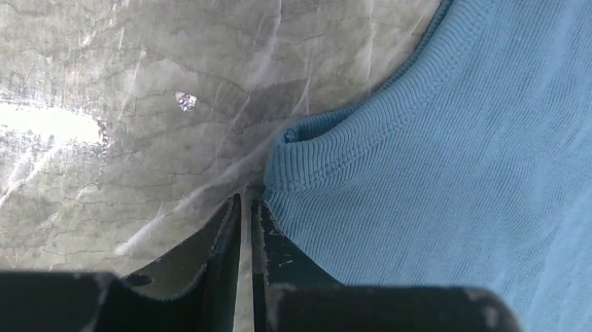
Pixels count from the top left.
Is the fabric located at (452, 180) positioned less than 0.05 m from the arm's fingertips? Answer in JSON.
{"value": false}

